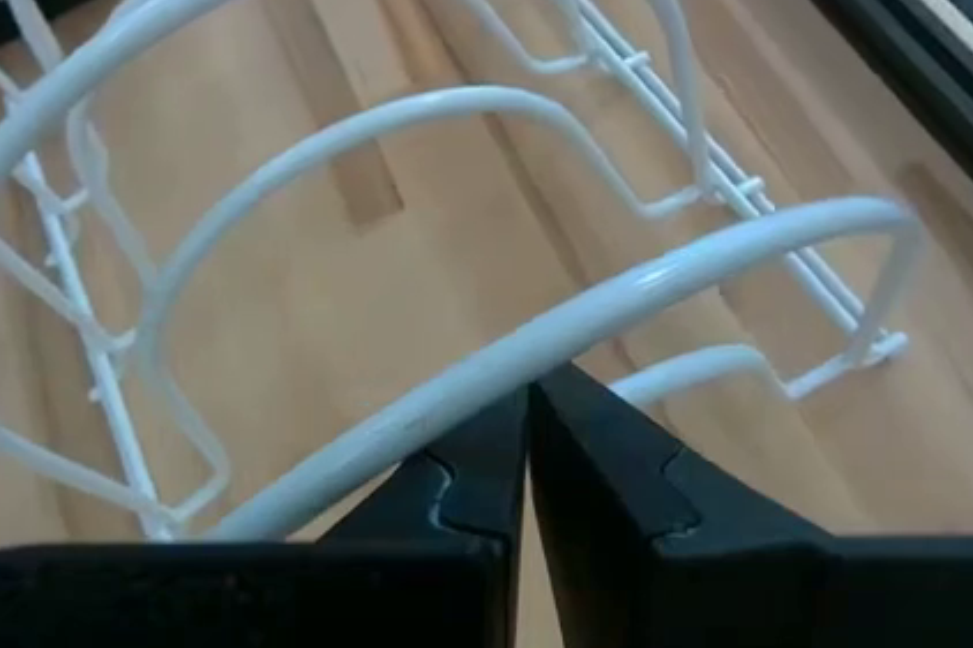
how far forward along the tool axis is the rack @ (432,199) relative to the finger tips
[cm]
18.8 cm
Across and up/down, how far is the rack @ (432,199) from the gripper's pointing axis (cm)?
left: 2.7 cm / down: 2.5 cm
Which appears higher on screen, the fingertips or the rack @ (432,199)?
the rack @ (432,199)
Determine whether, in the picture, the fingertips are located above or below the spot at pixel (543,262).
below
